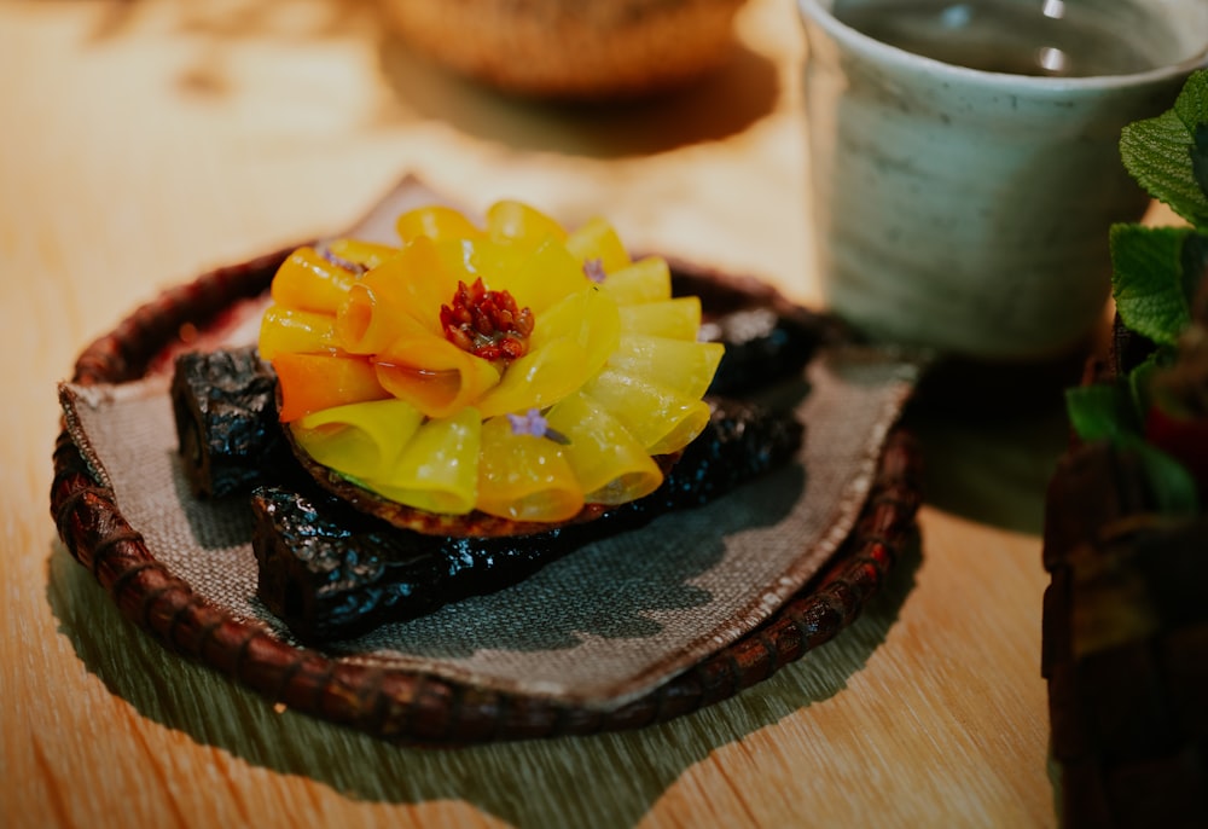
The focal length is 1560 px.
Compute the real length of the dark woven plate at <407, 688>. Roughly 129 mm.
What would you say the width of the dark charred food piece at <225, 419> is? Close to 18 mm.
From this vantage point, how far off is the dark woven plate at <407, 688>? The dark woven plate at <407, 688> sits about 240 mm away.
